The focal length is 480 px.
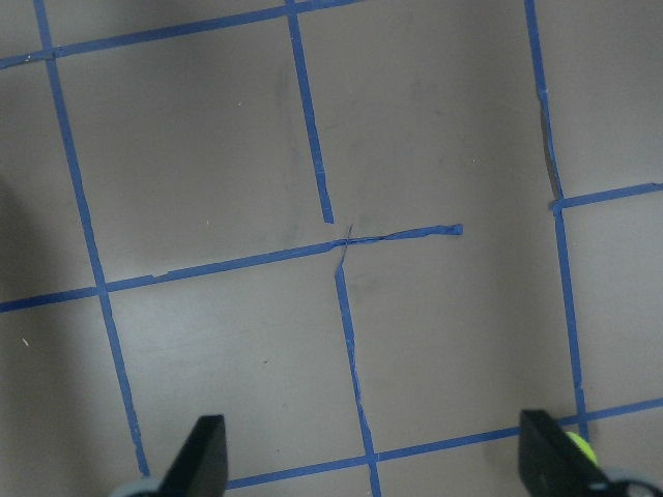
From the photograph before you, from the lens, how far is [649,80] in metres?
0.492

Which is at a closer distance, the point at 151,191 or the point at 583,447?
the point at 151,191

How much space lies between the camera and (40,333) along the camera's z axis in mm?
499

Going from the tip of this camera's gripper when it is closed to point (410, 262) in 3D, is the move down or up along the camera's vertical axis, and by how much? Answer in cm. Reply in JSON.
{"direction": "up", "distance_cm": 4.5}

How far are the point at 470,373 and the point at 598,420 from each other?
0.516 ft

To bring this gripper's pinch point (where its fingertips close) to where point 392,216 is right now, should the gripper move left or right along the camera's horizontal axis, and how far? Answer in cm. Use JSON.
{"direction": "right", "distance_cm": 4.9}

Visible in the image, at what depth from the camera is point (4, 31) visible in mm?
465

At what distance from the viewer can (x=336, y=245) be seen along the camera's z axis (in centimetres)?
50.1

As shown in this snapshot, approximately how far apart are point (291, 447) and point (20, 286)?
1.084ft

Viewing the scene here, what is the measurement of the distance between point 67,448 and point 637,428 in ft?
2.058

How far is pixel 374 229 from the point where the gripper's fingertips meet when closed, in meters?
0.350

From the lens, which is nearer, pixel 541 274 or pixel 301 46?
pixel 301 46

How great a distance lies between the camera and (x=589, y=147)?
1.636ft

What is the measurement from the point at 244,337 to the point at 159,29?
0.320 m

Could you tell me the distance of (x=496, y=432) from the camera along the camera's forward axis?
20.90 inches

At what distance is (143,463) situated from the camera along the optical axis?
20.44 inches

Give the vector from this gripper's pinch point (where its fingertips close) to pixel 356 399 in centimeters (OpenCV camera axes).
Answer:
(1.4, 10.3, 36.0)

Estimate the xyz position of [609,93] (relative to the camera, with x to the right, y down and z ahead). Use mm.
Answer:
(285, -161, 493)

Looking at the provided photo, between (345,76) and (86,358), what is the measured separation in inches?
15.61

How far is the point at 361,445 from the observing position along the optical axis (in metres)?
0.527

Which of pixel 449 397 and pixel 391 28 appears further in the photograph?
pixel 449 397

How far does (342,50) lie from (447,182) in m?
0.170

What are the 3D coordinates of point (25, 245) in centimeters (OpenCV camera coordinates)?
(-31.3, -0.5, 48.9)

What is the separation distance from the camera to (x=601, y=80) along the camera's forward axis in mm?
491

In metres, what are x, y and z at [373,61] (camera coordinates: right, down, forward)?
(0.041, -0.189, 0.481)
